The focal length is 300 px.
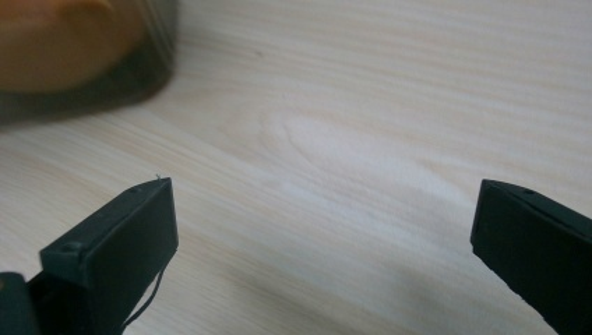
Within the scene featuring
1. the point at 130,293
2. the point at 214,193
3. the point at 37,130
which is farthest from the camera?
the point at 37,130

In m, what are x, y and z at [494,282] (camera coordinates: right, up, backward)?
(0.075, -0.043, -0.113)

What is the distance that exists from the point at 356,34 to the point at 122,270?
0.181m

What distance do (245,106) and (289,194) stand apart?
0.059 meters

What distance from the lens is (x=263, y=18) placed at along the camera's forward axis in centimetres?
20.4

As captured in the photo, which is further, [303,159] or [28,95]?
[28,95]

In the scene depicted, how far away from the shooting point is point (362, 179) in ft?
0.455

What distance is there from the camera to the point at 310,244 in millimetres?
125

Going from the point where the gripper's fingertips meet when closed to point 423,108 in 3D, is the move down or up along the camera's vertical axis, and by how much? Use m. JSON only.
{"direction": "up", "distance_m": 0.037}

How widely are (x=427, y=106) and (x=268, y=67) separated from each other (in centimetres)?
9.2

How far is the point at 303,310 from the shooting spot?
0.113 metres

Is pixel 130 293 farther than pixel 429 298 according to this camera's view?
No

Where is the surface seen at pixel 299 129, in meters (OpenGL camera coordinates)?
(0.002, 0.019, -0.155)

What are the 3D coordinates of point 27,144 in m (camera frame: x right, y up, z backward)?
(-0.146, 0.012, -0.164)

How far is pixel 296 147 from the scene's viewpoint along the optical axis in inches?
5.90

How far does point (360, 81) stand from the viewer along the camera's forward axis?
0.169 metres

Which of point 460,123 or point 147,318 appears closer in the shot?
point 147,318

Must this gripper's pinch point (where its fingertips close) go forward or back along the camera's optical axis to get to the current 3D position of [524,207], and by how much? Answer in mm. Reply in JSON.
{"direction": "back", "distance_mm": 43}

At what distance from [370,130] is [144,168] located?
0.375 feet

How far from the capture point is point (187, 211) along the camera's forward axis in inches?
5.38

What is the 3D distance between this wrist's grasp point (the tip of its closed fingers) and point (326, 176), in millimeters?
29

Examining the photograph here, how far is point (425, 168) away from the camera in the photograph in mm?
139

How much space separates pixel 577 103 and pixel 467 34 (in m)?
0.069

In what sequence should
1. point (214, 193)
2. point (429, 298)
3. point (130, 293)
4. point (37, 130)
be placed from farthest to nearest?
point (37, 130) > point (214, 193) > point (429, 298) > point (130, 293)

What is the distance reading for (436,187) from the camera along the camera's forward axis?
13.4 cm

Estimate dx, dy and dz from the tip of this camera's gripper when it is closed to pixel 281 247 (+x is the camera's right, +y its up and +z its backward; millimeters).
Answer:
(-15, -27, -13)

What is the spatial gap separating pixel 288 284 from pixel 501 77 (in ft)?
0.509
